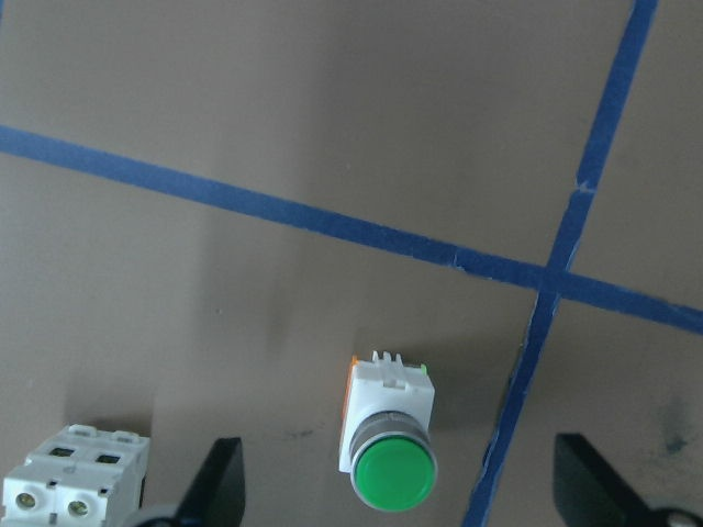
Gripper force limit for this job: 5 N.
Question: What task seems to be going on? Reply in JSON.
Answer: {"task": "picking up the green push button"}

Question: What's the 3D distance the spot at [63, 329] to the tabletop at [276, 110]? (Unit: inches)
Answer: 4.9 inches.

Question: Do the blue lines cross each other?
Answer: Yes, they cross.

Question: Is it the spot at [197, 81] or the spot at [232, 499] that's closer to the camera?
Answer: The spot at [232, 499].

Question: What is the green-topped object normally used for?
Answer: It is pressed to start or switch electrical equipment.

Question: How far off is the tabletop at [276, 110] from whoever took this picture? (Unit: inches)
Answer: 7.8 inches.

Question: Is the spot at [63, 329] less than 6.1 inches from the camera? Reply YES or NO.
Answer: NO.

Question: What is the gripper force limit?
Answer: 5 N

